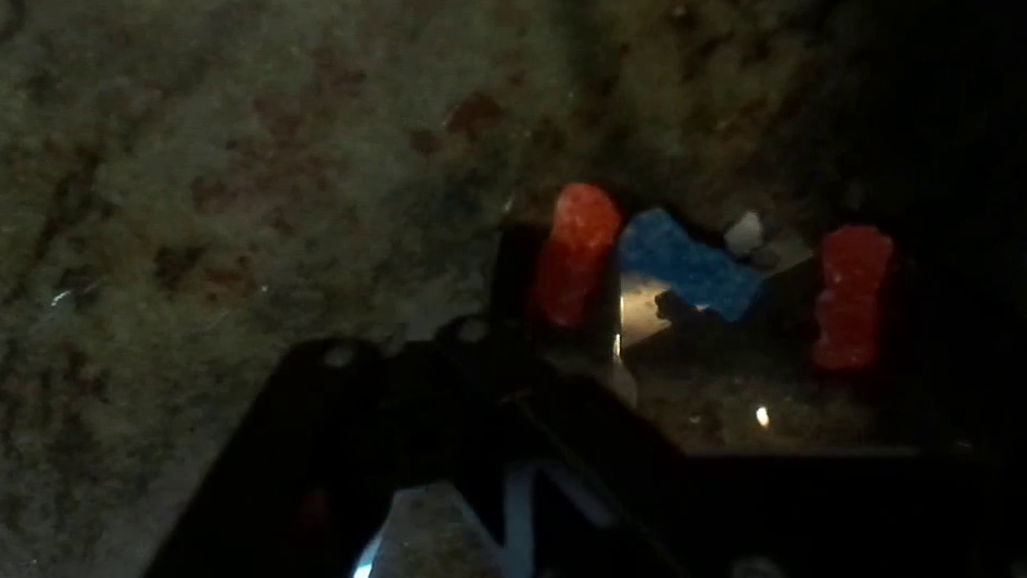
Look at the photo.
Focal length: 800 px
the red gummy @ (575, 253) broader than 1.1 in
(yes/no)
no
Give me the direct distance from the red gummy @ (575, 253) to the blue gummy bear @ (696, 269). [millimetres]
25 mm
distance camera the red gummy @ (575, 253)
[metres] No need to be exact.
0.16 m
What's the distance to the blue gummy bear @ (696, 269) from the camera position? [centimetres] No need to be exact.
16 cm
